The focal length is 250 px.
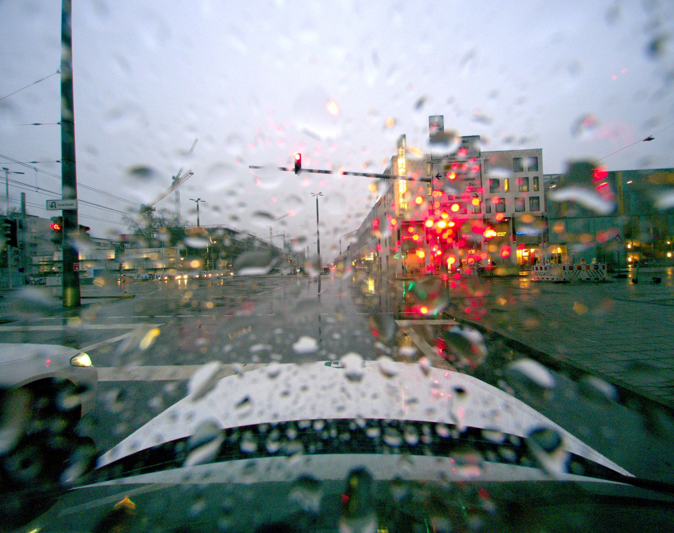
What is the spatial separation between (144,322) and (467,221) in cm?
5039

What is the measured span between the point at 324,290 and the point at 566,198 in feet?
179

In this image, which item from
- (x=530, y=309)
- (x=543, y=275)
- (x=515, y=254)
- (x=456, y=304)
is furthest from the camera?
(x=515, y=254)

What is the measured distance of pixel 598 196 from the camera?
47.1 metres

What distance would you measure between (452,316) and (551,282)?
13.0m

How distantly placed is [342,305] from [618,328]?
23.6ft

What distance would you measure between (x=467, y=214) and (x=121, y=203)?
4682 cm

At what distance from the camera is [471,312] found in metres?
7.59

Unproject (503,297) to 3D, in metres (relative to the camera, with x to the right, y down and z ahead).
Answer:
(6.44, 1.29, 10.01)

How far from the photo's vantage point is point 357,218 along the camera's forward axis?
2213 inches

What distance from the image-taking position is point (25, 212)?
31.1 feet

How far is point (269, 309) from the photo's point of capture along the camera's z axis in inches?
348

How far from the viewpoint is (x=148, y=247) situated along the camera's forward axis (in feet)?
262

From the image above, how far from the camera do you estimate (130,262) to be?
6646 centimetres

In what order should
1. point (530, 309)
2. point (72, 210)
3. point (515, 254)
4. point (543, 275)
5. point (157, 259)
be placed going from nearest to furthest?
point (530, 309)
point (72, 210)
point (543, 275)
point (515, 254)
point (157, 259)

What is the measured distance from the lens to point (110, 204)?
10.8 metres

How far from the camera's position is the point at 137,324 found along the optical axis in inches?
265

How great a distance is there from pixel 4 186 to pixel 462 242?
172 feet

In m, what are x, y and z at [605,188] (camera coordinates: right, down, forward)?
(49.20, -14.07, 47.10)

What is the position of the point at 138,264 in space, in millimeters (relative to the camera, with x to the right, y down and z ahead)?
(-53631, -66, 66522)

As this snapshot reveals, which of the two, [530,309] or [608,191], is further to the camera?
[608,191]

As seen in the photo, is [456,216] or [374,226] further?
[374,226]
